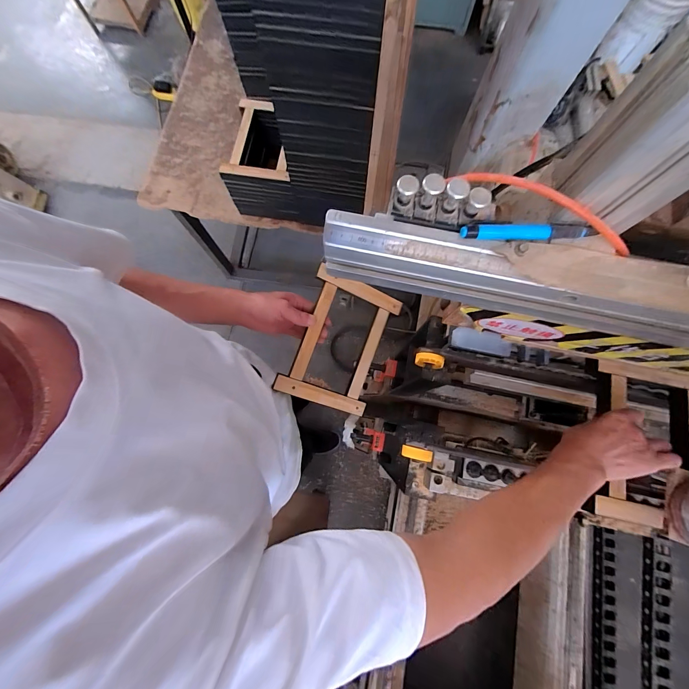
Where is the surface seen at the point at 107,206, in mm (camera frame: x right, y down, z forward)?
(-1389, -808, 1808)

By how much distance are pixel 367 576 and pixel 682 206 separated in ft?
2.441

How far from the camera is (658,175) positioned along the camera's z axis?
222 mm

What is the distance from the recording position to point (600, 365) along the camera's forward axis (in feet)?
1.631

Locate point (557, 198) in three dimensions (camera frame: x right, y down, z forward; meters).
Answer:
(0.180, -0.123, 0.261)

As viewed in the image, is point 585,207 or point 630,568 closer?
point 585,207

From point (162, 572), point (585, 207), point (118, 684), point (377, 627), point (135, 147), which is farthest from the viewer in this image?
point (135, 147)

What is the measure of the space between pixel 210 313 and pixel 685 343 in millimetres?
625

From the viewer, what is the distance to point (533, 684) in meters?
1.116

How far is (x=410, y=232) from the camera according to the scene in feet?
0.953

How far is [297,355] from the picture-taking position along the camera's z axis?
0.550 meters

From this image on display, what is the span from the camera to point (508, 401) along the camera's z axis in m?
0.962

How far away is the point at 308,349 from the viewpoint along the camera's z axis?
21.65 inches

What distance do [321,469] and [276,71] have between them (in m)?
1.403

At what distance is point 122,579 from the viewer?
15.5 centimetres

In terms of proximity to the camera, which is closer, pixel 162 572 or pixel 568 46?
pixel 162 572

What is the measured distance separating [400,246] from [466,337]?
0.288m

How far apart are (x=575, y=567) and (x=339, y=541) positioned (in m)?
1.374

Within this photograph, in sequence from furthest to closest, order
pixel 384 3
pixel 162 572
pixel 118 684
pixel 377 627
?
1. pixel 384 3
2. pixel 377 627
3. pixel 162 572
4. pixel 118 684

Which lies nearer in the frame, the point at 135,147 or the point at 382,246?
the point at 382,246

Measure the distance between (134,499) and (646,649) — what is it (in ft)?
5.553

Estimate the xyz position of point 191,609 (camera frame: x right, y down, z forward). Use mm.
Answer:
(-79, 138, 160)

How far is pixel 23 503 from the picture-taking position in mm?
136
